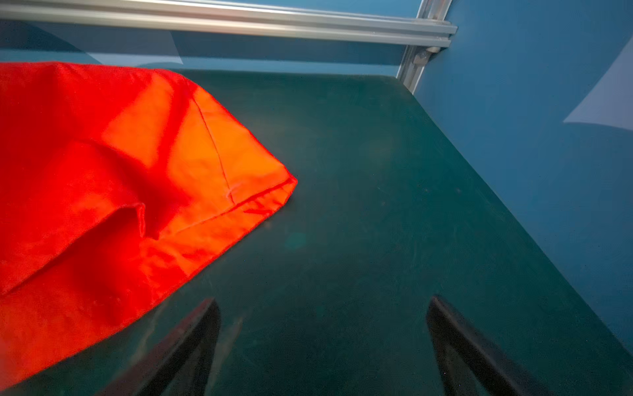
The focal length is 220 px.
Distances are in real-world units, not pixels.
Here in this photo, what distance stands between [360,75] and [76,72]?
39.5 centimetres

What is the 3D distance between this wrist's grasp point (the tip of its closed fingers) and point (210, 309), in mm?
45

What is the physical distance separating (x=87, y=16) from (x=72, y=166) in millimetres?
222

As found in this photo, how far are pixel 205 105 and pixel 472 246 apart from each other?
313mm

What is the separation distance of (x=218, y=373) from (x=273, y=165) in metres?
0.152

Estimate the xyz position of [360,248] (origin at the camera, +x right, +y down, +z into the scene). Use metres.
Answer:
(0.037, 0.051, 0.195)

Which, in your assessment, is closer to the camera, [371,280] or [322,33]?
[371,280]

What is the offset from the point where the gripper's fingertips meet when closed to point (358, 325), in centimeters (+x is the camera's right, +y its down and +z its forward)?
(2.9, 4.1, 6.3)

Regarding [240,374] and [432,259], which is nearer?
[240,374]

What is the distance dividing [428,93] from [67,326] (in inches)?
19.63

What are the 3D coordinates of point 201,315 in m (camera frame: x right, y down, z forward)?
(-0.046, 0.048, 0.088)

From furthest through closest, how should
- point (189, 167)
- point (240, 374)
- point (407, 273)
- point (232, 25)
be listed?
point (232, 25)
point (189, 167)
point (407, 273)
point (240, 374)

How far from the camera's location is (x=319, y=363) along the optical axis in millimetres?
141

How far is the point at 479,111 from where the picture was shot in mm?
307

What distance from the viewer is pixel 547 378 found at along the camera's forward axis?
0.150 m

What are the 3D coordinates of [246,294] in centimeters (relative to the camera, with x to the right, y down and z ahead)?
(-5.3, 7.3, 16.1)

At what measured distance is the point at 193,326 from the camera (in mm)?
83

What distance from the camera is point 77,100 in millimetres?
191

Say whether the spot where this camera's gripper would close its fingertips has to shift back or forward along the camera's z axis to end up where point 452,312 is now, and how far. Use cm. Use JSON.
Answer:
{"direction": "back", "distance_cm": 1.7}

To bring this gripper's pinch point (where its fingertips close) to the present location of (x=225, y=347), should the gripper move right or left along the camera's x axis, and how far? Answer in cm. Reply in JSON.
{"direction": "left", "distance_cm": 5.8}

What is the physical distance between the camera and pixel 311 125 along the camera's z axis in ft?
1.008

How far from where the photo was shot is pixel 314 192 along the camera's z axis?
0.229 m

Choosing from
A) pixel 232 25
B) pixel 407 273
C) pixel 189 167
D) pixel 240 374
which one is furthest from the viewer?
pixel 232 25

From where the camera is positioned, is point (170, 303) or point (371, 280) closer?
point (170, 303)

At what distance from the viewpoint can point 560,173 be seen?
22.0cm

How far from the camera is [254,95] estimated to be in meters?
0.340

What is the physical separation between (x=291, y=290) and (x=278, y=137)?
178 mm
